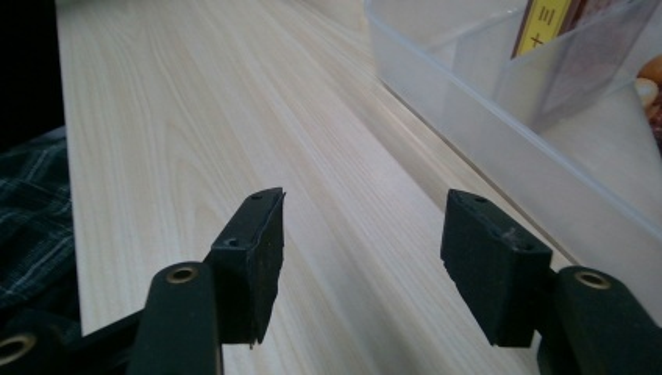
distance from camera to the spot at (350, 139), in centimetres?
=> 20.9
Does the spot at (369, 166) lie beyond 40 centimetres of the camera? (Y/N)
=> N
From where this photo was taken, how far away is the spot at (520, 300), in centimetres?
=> 7.1
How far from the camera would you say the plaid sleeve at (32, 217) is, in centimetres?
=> 23.0
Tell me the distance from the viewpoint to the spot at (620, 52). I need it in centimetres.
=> 17.1
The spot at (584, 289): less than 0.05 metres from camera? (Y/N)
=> N
